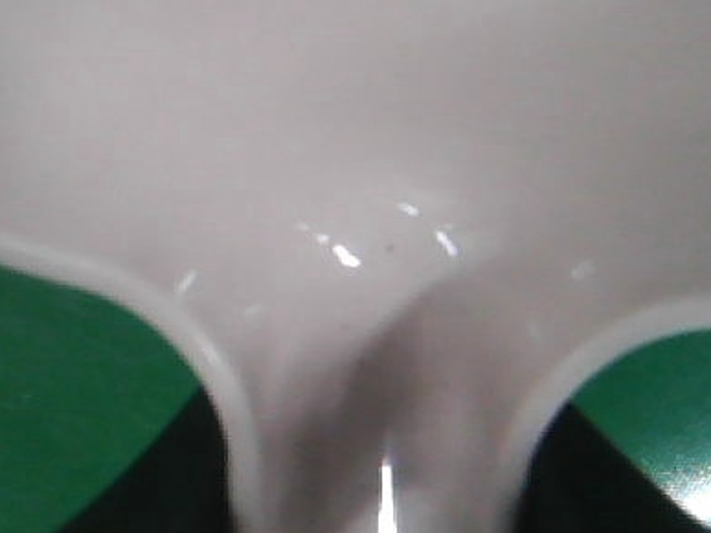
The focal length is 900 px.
### How far does the camera sit from the point at (228, 478) (inches)?
3.6 in.

### Along the viewing direction, how far away is the point at (210, 184) (inches)?
4.6 in.

### Which object lies further away from the lens, the point at (4, 407) or the point at (548, 291)?
The point at (4, 407).

### Distance of the point at (627, 212) from the lens (inches)?
4.7 in.

### Give me the direct distance from the point at (678, 258) to the point at (35, 74). Measure in inches.
3.7 in.

